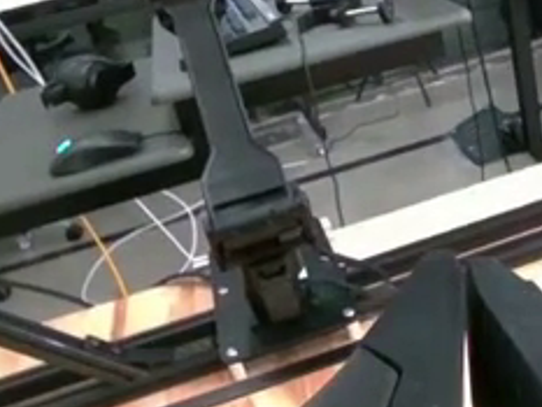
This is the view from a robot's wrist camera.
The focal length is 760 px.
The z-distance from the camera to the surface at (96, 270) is 2.9 m.
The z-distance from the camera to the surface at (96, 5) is 3.3 m.
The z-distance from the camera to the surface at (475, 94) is 3.3 m.
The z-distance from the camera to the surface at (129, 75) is 1.4 m.
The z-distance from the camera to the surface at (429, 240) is 0.8 m.
